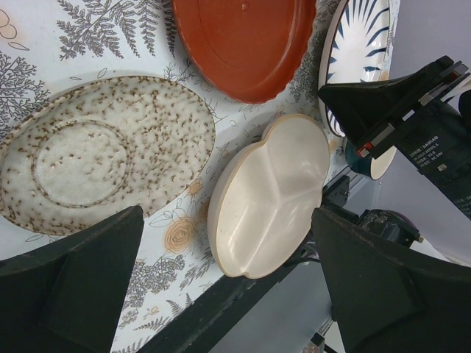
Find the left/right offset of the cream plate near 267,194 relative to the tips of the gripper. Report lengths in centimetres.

4.5 centimetres right

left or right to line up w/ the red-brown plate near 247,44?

right

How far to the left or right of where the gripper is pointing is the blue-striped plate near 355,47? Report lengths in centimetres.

17.8 centimetres right

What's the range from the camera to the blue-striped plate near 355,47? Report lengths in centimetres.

40.6 centimetres

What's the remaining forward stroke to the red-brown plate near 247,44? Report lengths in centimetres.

19.4 centimetres

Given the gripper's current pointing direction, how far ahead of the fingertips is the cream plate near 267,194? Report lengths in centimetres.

12.1 centimetres

